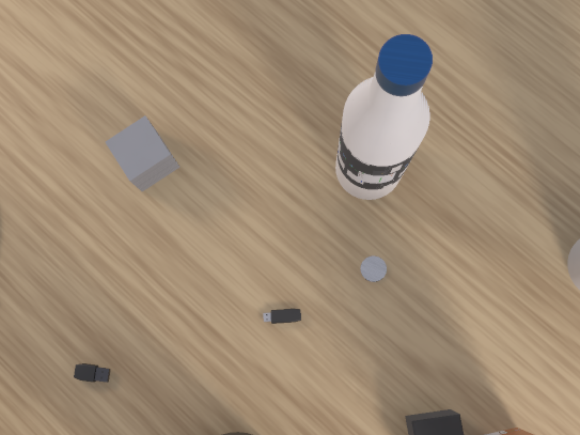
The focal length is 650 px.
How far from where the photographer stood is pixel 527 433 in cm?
52.2

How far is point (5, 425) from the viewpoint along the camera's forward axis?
56.7cm

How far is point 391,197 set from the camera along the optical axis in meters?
0.595

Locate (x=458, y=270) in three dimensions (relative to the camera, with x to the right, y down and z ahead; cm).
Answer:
(14.8, 4.7, 58.1)

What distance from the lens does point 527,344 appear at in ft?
1.862

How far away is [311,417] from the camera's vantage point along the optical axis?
561mm

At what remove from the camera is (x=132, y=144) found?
1.862ft

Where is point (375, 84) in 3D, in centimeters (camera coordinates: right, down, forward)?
(5.1, -7.9, 39.9)

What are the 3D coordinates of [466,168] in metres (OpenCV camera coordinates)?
(0.158, -0.044, 0.598)

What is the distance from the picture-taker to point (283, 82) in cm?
61.8

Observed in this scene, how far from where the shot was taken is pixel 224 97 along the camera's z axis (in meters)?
0.617

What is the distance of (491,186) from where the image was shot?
594 mm
